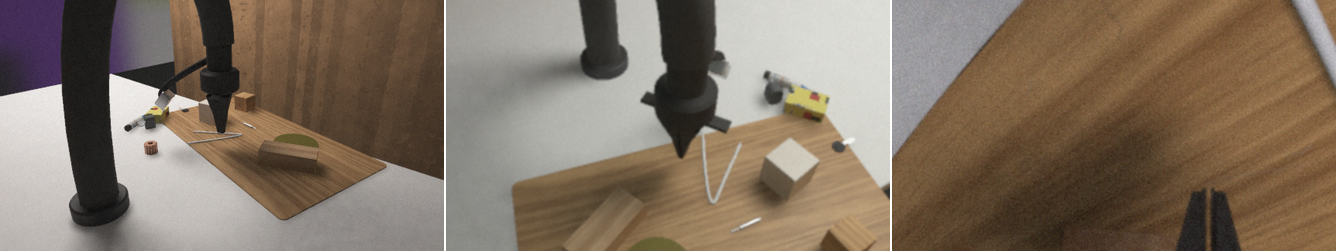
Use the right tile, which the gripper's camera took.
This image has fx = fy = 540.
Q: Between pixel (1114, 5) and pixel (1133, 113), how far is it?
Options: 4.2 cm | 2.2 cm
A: 4.2 cm
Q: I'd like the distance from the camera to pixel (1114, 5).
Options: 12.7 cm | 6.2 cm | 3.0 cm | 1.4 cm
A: 12.7 cm
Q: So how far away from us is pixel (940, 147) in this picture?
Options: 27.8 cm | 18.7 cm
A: 18.7 cm
